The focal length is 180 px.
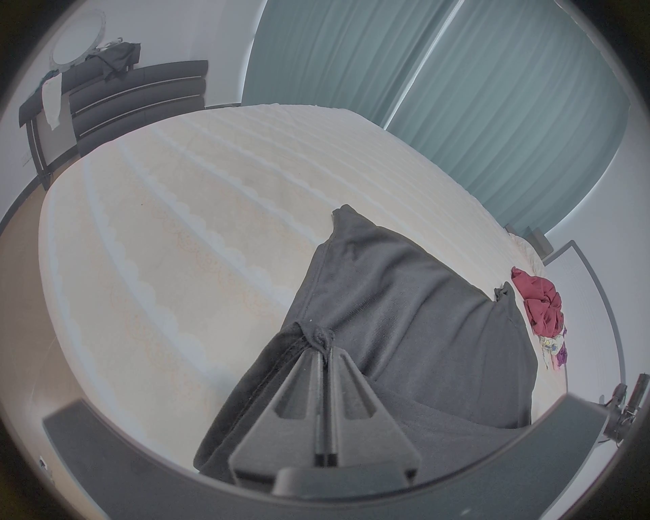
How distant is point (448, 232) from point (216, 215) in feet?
1.512

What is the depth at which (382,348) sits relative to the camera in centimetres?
13.9

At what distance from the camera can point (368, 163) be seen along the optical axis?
0.414m

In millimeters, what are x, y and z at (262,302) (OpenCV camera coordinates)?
(-51, 35, 137)

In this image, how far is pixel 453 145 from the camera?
3.370 feet

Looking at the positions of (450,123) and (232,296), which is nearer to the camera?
(232,296)

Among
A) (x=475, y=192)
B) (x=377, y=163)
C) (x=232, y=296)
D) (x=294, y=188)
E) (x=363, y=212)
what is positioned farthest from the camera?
(x=475, y=192)

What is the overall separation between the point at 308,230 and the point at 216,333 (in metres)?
0.139

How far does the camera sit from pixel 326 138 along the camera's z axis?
0.424m

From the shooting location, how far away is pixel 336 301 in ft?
0.497

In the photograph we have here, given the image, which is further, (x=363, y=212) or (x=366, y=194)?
(x=366, y=194)

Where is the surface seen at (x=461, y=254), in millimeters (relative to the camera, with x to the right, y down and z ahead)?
(304, -12, 331)

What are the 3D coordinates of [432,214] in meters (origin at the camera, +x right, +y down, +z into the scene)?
(0.265, -0.111, 0.383)

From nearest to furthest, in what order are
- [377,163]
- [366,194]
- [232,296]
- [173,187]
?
[232,296]
[173,187]
[366,194]
[377,163]

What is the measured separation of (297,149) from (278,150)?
0.138 feet

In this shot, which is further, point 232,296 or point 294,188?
point 294,188

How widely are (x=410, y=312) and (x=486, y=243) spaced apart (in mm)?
589

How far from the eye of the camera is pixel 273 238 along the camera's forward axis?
0.176 m

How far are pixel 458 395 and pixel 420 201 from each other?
0.409 metres

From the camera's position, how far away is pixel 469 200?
78.3 cm

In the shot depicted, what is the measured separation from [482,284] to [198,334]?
48.1cm

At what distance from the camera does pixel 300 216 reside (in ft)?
0.687

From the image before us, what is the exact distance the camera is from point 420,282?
0.204 metres
